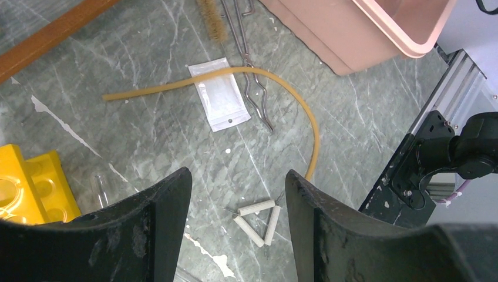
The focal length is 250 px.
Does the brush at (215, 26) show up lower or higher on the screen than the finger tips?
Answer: higher
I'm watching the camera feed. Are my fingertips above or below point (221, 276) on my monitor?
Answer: above
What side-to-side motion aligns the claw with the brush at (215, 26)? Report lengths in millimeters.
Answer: 43 mm to the left
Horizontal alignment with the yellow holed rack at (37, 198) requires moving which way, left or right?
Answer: left
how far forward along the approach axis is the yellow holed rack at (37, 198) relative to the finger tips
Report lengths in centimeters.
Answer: about 1.2 cm
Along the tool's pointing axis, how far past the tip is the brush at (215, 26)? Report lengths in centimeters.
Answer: about 26.8 cm
